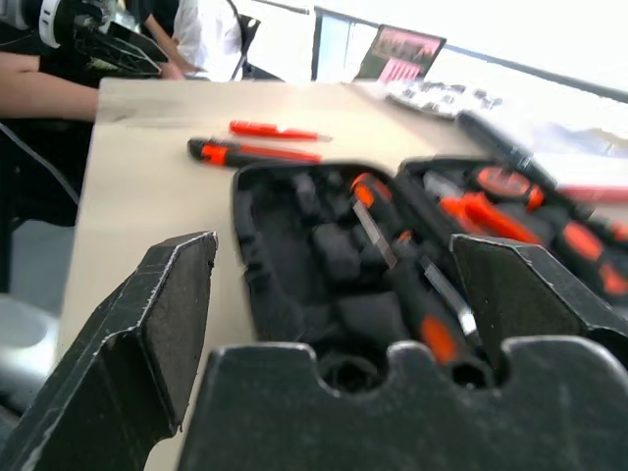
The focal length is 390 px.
How much distance separates the camera from pixel (x=171, y=309)?
~6.8 cm
is pixel (x=368, y=328) more distant from the lens than pixel (x=165, y=301)
yes
Give me the depth of pixel (x=424, y=275).
~24.0 cm
What's the camera depth reading for pixel (x=272, y=291)?
~22.0 cm
Estimate the distance that separates pixel (x=272, y=291) and pixel (x=171, y=309).
~15.3 cm
Estimate the distance that separates pixel (x=368, y=328) and pixel (x=424, y=275).
~5.7 cm
